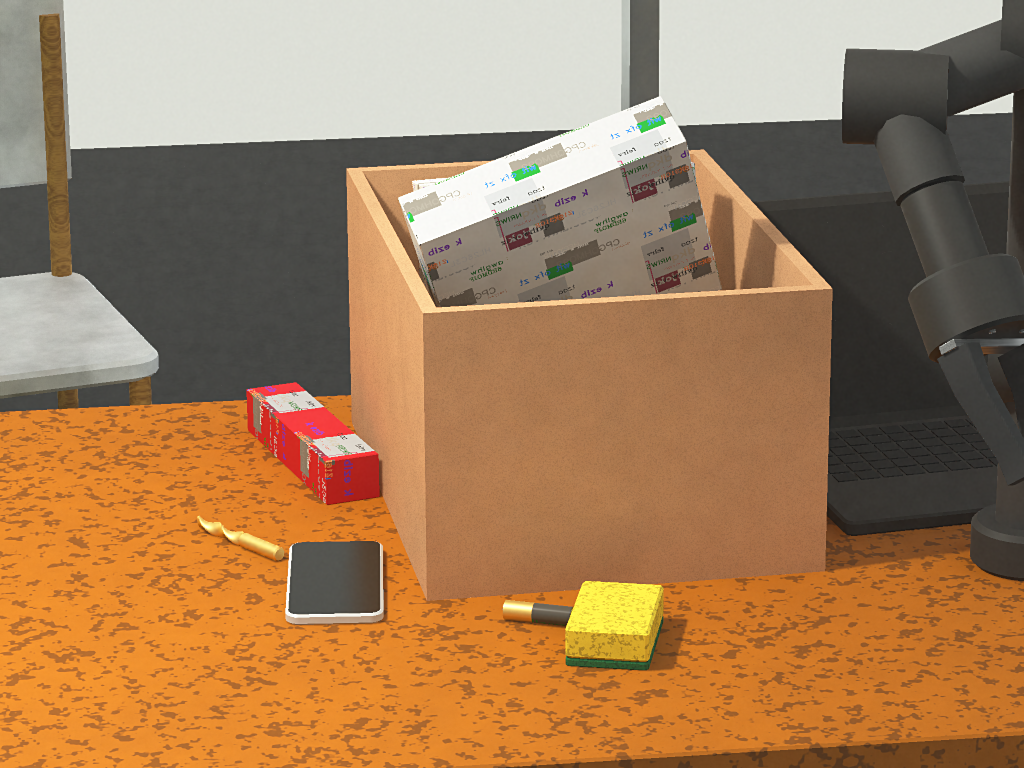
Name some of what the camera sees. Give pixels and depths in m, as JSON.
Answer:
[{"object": "box", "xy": [313, 443], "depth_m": 2.711}, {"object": "sponge", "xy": [614, 625], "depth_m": 2.378}]

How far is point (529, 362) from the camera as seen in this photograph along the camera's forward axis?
2454 mm

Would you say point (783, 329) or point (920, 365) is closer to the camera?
point (783, 329)

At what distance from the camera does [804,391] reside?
8.201 ft

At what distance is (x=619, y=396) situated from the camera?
2.475 metres

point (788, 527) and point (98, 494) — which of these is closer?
point (788, 527)

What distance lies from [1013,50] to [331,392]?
3.380m

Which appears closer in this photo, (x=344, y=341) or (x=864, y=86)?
(x=864, y=86)

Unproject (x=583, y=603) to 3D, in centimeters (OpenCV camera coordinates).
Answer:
(5.0, 15.5, 241.6)

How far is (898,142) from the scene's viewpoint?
7.492ft

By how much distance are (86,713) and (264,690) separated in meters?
0.123

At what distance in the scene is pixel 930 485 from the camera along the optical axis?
2.686 meters

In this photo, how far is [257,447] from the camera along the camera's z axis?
2813mm

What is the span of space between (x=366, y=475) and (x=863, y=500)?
38.9 cm

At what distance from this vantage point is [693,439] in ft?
8.188

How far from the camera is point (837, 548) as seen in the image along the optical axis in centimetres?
259.2

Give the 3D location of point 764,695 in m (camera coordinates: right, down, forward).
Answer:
(0.172, 0.212, 2.335)

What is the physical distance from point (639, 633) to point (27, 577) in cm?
48.3
